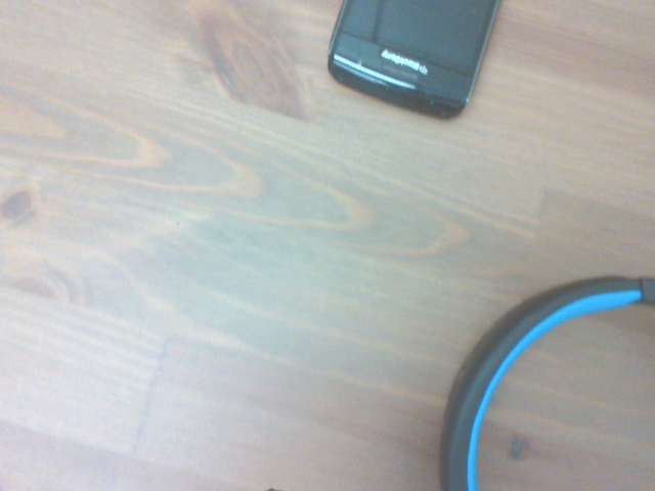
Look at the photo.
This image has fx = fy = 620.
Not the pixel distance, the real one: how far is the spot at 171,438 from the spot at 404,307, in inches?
That's roughly 3.9 in.
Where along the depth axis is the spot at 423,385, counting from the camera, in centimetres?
I'd say 23.7 cm.
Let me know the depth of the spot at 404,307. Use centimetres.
Approximately 24.1 cm.
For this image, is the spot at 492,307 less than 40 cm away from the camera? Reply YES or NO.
YES
